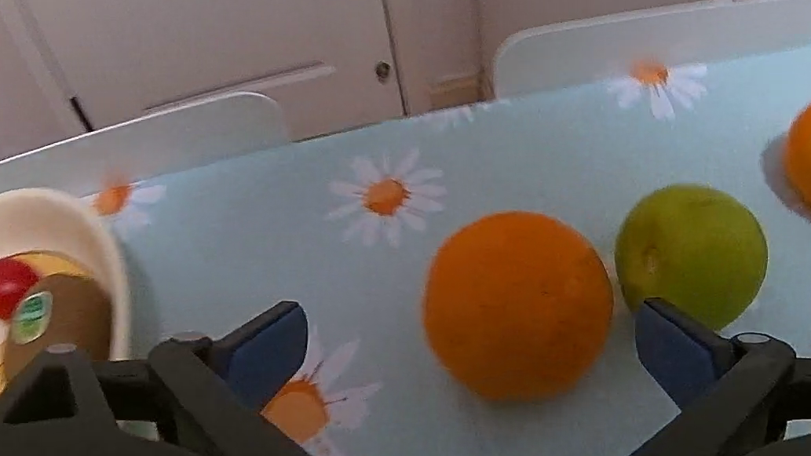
Horizontally in the image, the cream bowl near (81, 241) is, relative to the large orange near (518, 304), to the left.
For the green apple to get to the kiwi, it must be dragged across the image to the left.
Considering only the image's vertical axis, the way the cream bowl near (81, 241) lies from the kiwi is up.
